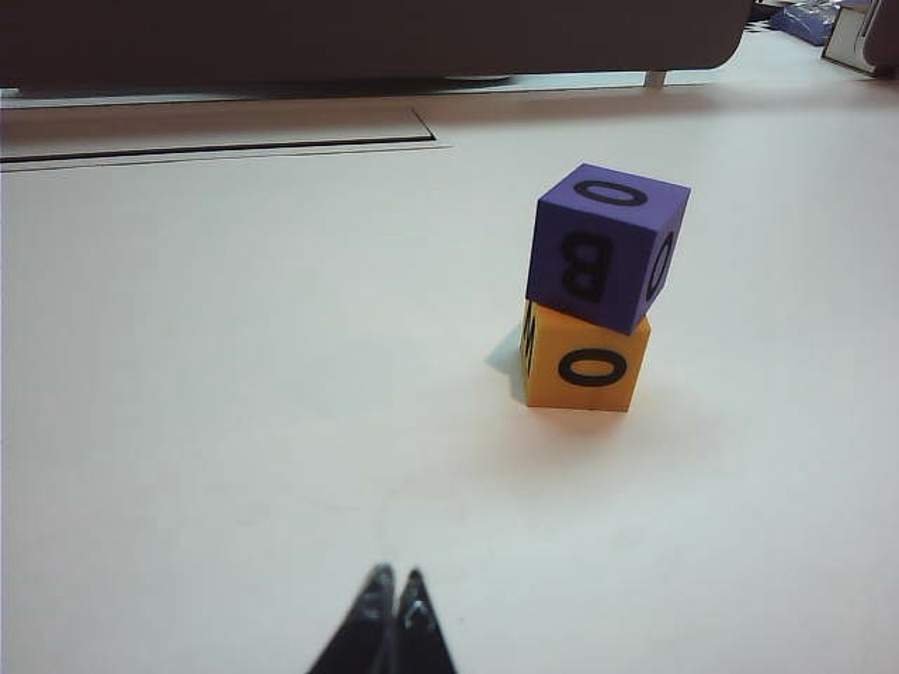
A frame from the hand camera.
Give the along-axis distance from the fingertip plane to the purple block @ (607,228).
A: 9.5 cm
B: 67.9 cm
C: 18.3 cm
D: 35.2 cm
C
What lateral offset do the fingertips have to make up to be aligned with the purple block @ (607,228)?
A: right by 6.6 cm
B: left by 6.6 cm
A
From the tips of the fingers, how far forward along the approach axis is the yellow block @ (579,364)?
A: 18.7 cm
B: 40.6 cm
A
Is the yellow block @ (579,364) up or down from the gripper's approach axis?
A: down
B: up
A
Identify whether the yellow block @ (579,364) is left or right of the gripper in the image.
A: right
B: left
A
